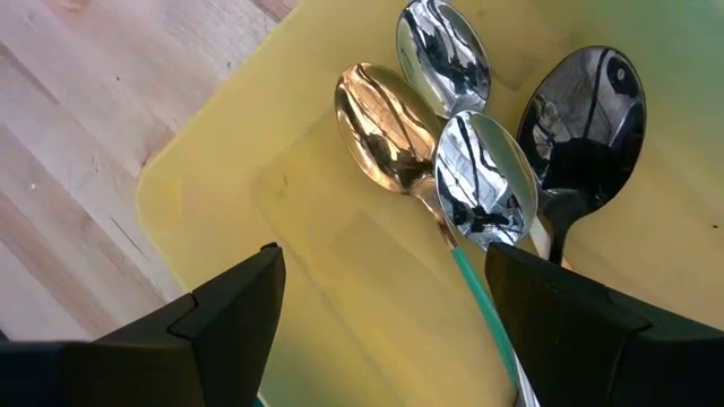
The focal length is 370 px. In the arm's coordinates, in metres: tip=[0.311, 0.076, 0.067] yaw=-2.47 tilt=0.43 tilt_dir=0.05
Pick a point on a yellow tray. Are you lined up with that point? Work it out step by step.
Yellow tray: pixel (226, 170)
Spot straight below the gripper: (435, 223)
Error right in the image ≈ -0.118 m
Error up in the image ≈ 0.025 m
Image right, in the arm's axes = (cos(yaw), sin(yaw)) = (cos(-2.47), sin(-2.47)) = (-0.783, -0.622)
Image up, in the arm's axes = (-sin(yaw), cos(yaw)) = (0.622, -0.783)
Move = error right × image right + error up × image up = -0.118 × (-0.783, -0.622) + 0.025 × (0.622, -0.783) = (0.108, 0.054) m
New position = tip + move = (0.311, 0.076) + (0.108, 0.054) = (0.419, 0.130) m
Length of the move = √(0.108² + 0.054²) = 0.121 m
Lined up (within 0.02 m)? 0.121 ≥ 0.02, so no
